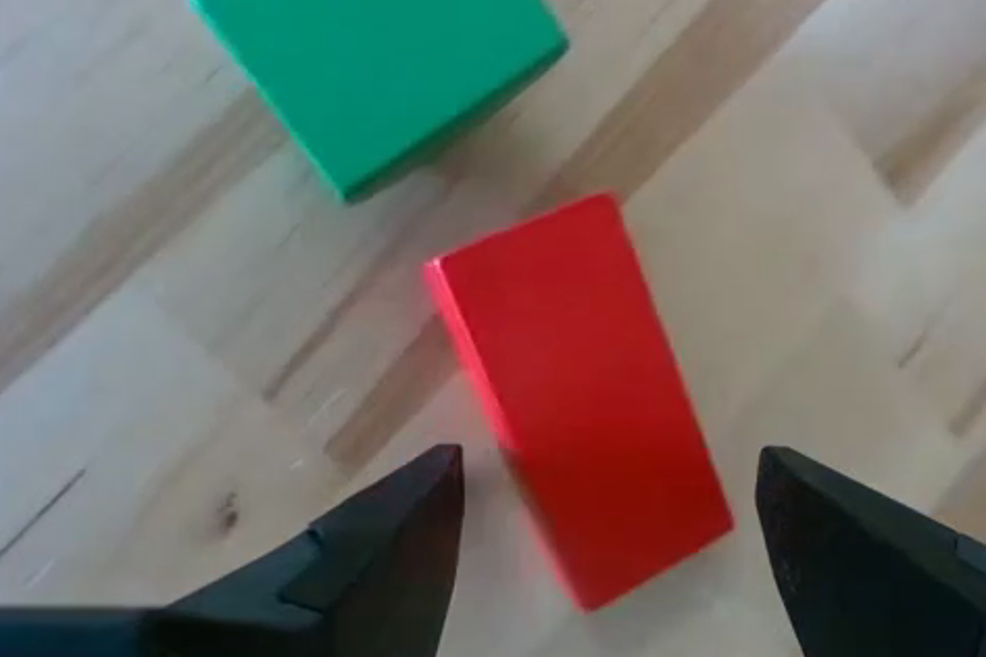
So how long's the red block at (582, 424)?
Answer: 58 mm
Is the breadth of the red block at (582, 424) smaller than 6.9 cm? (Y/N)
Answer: Y
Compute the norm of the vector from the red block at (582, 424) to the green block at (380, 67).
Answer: 57 mm
